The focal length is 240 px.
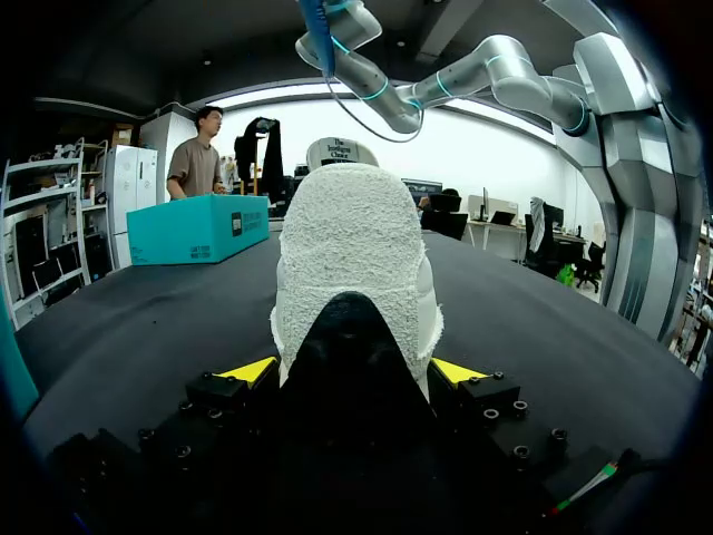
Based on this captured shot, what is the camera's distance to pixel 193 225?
38.9cm

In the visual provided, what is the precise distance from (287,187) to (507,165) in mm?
3363

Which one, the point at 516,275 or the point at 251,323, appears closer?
the point at 251,323

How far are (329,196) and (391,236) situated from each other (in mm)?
23

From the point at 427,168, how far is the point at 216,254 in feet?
10.563

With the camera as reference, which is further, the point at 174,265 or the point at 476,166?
the point at 476,166

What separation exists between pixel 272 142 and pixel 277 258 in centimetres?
218.1

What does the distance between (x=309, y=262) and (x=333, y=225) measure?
0.045 ft

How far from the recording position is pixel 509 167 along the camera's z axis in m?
2.947

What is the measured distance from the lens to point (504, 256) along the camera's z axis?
3343 millimetres

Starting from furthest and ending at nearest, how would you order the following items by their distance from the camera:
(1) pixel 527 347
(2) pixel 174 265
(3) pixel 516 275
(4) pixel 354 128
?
(4) pixel 354 128 > (2) pixel 174 265 > (3) pixel 516 275 > (1) pixel 527 347

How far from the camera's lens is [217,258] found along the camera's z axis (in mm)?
417

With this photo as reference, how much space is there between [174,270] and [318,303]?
454 mm

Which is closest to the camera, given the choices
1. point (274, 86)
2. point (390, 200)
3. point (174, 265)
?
point (390, 200)

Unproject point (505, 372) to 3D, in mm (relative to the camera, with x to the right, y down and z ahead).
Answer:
(107, 71, 131)

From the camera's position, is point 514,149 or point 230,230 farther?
point 514,149

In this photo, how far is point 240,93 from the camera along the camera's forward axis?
2171 mm

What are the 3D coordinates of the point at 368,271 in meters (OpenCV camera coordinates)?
(0.004, -0.001, 0.069)

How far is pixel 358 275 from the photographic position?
69 millimetres

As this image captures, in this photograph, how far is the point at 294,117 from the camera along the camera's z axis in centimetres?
273.6

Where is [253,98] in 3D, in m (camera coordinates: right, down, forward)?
(-1.393, -2.401, 2.354)

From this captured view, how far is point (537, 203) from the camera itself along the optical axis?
195.4cm

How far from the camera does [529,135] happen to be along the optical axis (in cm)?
271.7
